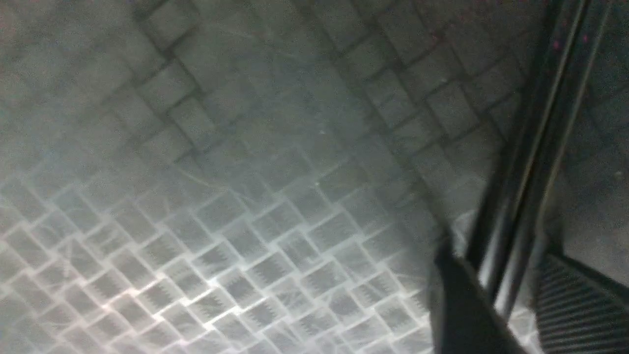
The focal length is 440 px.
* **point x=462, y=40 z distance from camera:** 11.4 cm
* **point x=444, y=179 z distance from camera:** 12.5 cm
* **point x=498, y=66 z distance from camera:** 11.6 cm
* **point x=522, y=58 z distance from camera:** 11.4 cm
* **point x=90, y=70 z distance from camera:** 12.0 cm
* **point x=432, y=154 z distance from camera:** 12.4 cm
